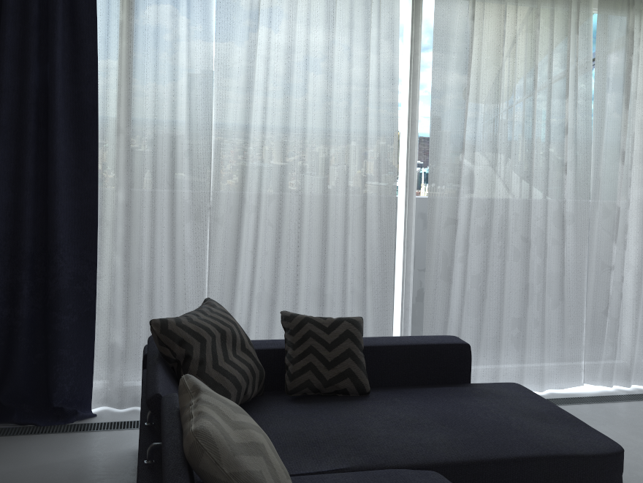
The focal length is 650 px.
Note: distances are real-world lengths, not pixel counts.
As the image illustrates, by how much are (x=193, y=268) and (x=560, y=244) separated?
89.2 inches

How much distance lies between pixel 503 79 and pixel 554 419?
205 centimetres

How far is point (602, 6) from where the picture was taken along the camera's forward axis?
4.04 meters

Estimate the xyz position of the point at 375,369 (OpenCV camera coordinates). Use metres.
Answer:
(0.26, 0.62, 3.26)

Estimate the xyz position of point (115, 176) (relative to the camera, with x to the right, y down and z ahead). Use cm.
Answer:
(-113, -35, 350)

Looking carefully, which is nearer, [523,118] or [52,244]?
[52,244]

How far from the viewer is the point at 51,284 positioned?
3360mm

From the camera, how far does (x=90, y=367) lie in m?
3.51

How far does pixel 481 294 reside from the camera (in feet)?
13.2

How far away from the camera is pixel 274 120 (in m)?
3.68

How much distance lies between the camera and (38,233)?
3.38 metres

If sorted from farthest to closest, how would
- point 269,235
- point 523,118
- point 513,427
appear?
point 523,118, point 269,235, point 513,427

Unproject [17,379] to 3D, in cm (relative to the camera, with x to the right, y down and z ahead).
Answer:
(-158, 71, 339)

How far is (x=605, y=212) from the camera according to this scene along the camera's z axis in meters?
4.22

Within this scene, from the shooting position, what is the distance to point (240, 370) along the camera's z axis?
2.73 meters

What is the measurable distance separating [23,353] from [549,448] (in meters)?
2.57

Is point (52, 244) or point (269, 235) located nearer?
point (52, 244)

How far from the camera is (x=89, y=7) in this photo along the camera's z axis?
128 inches

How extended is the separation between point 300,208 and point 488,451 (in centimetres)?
171

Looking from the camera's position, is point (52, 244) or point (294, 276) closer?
point (52, 244)

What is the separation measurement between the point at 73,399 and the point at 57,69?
1748mm

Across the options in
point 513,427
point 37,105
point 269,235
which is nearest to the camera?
point 513,427

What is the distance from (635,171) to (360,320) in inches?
90.8
